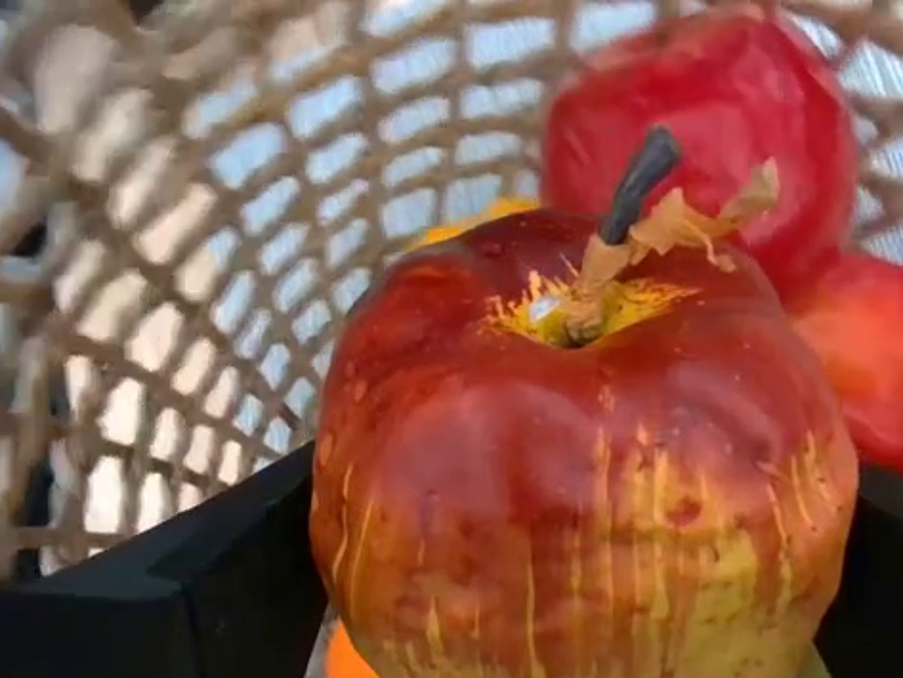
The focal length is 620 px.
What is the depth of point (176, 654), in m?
0.06
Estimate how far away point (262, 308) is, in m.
0.22
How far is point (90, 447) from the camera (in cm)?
17.3
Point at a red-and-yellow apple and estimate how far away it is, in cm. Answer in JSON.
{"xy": [585, 476], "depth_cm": 6.2}
